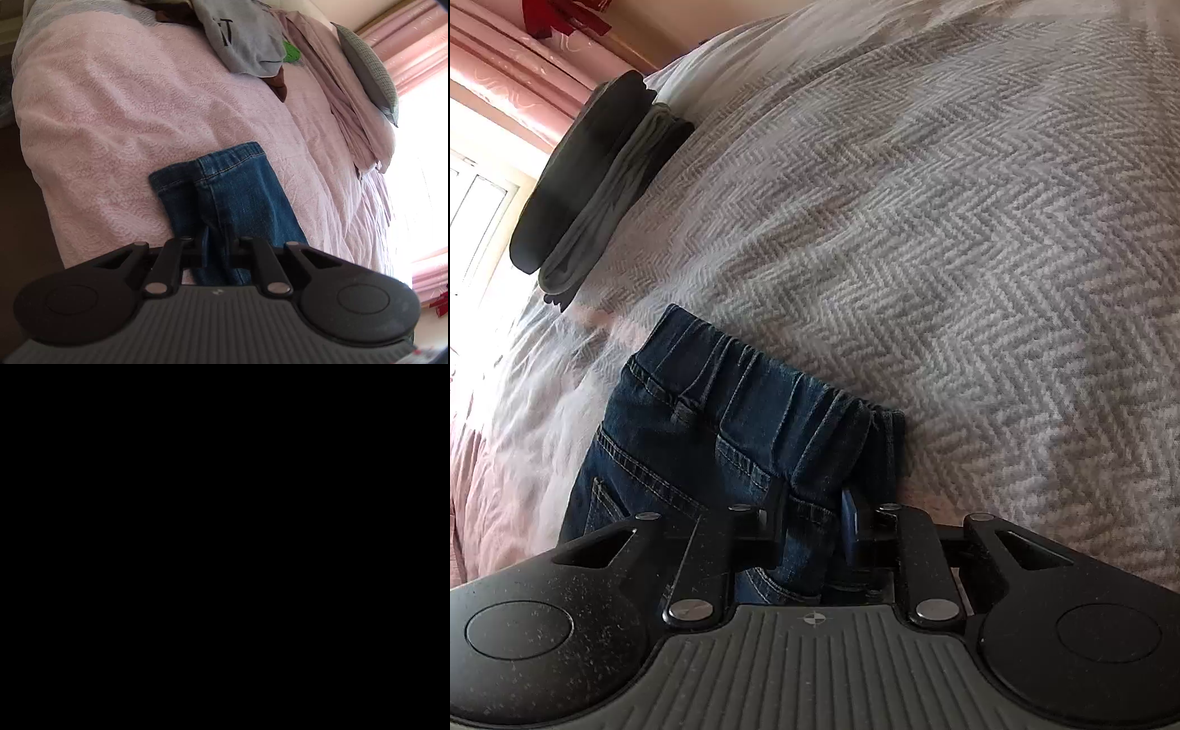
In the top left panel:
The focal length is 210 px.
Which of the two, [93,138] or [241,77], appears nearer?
[93,138]

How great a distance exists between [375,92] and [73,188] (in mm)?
867

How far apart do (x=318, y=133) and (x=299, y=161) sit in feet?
0.65

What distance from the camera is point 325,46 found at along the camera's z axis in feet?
2.02

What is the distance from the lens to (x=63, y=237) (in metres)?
0.12

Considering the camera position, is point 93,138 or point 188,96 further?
point 188,96

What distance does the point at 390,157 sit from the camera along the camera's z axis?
529mm

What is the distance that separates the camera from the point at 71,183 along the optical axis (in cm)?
13.2

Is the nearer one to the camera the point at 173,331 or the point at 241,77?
the point at 173,331

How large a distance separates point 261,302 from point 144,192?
0.430ft

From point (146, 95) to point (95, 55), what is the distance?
0.08 metres

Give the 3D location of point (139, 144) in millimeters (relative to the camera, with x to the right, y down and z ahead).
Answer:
(-70, -28, 173)

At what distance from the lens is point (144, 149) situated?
6.86 inches

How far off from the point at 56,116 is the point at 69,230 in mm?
102

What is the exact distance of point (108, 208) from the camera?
0.14 metres

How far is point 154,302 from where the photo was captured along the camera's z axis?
0.171 ft

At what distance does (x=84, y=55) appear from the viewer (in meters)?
0.16

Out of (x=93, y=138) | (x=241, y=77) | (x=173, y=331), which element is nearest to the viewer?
(x=173, y=331)

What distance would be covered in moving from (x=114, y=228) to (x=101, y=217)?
12 mm

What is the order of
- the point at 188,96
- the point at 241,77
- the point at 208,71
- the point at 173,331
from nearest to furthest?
the point at 173,331 < the point at 188,96 < the point at 208,71 < the point at 241,77

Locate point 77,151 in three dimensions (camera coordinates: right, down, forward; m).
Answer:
(-0.115, -0.020, 0.141)

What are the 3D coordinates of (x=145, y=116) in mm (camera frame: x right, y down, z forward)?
(-72, -58, 189)

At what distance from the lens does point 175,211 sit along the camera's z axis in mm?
161
